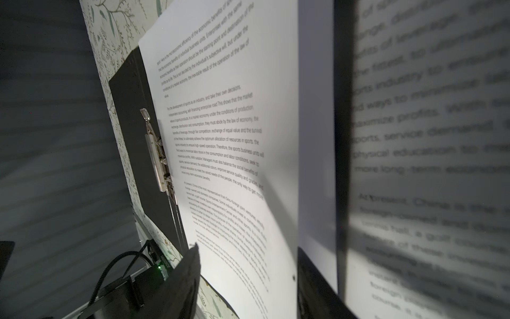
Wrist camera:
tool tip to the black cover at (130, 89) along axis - 24cm
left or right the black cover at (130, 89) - left
